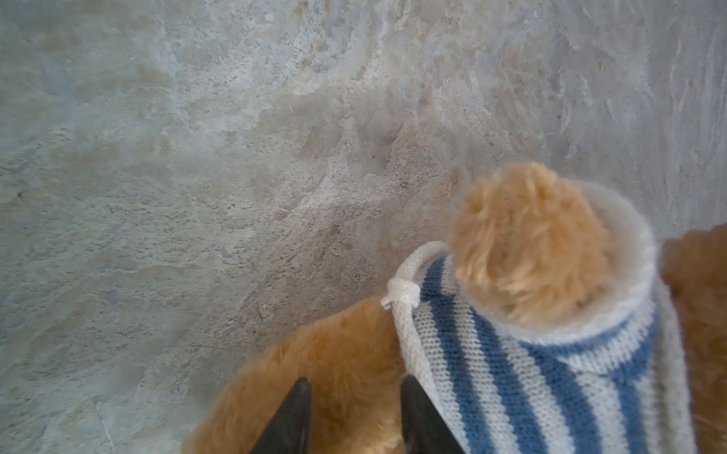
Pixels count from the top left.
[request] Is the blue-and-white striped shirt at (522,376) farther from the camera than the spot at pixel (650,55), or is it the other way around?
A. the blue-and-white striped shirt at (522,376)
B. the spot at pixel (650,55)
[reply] B
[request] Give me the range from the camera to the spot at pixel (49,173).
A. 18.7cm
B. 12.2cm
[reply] B
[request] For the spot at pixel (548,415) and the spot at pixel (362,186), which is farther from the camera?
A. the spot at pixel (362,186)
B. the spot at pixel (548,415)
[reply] A
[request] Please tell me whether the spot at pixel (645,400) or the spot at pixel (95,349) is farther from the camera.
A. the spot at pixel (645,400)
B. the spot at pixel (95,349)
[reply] B
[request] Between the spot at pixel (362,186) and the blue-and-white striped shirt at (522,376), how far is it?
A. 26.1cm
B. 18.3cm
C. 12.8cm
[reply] C
